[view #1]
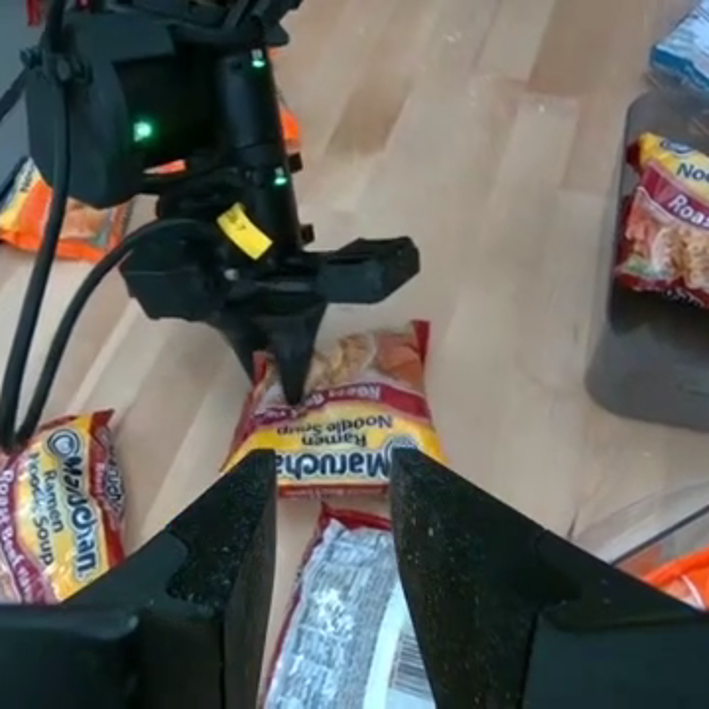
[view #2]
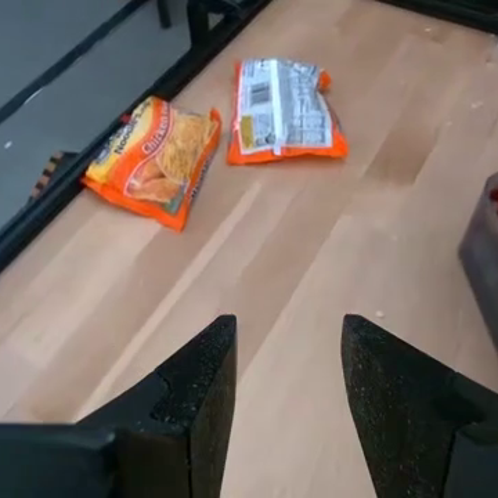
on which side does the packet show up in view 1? left
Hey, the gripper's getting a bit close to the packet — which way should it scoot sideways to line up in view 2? left
